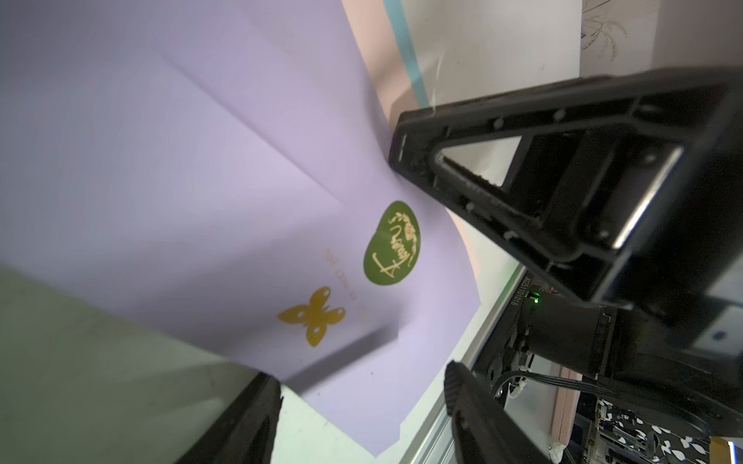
Expressed in the hand's own frame, the displacement to the lilac paper envelope at (161, 161) is 50 mm to the left, 73 mm up and 1 mm forward.
